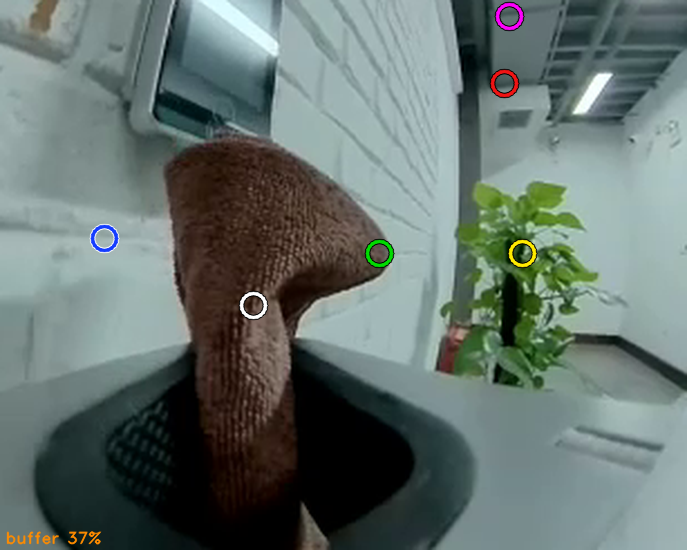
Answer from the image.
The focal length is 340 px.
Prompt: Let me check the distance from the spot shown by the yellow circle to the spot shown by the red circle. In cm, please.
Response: 290.6

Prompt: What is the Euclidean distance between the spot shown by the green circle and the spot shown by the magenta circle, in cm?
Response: 312.1

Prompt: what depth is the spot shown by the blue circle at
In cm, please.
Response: 10.5

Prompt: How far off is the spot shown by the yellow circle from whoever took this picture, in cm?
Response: 133.0

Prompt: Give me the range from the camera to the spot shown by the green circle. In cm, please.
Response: 11.6

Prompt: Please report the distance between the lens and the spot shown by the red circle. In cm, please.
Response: 325.1

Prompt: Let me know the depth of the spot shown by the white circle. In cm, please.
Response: 8.2

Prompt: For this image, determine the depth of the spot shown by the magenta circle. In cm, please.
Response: 215.5

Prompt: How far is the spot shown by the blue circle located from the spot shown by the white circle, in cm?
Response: 7.3

